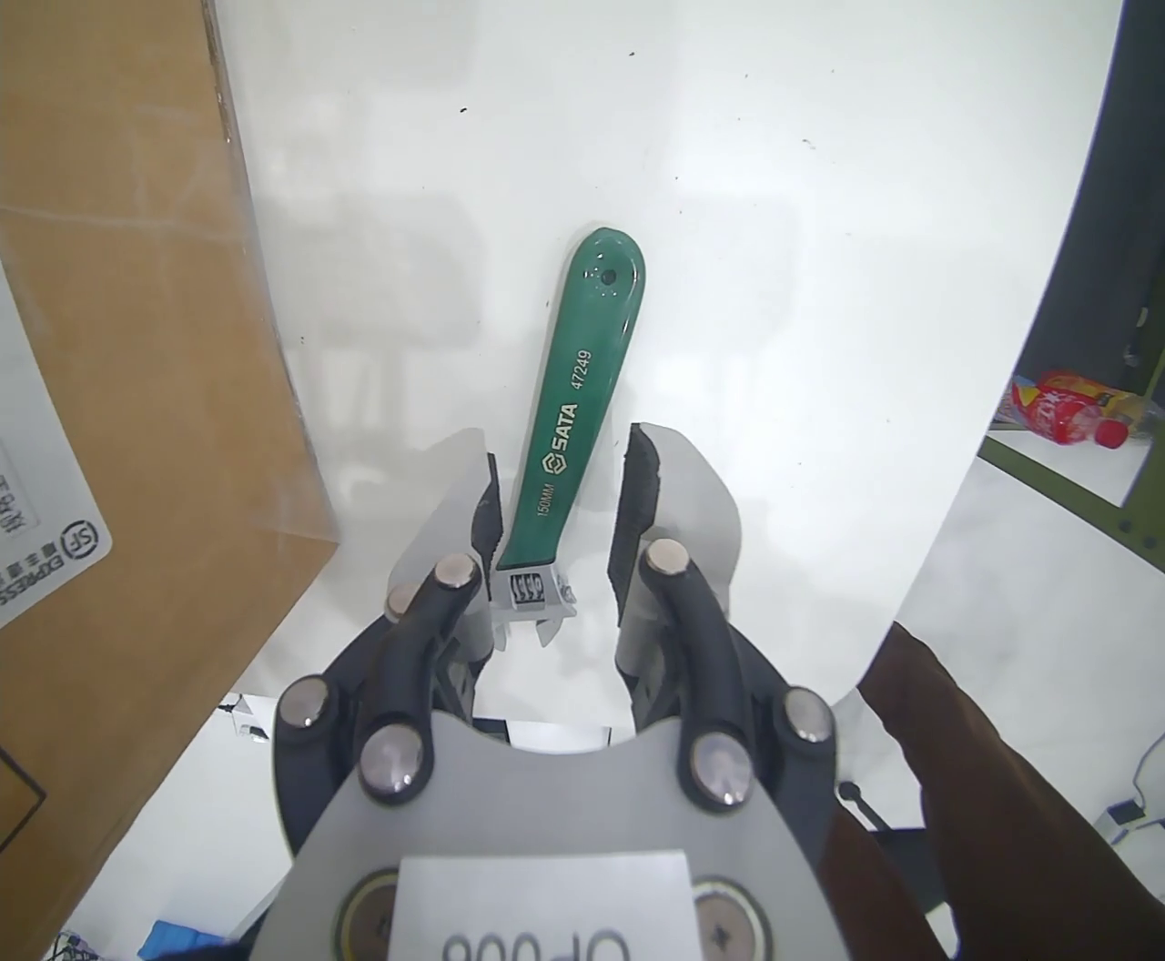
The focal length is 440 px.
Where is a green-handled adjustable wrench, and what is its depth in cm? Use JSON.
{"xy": [604, 275], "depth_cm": 11.5}
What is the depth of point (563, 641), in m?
0.183
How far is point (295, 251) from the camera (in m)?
0.121
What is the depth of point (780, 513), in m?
0.152
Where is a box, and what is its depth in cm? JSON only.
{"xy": [167, 521], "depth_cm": 9.4}
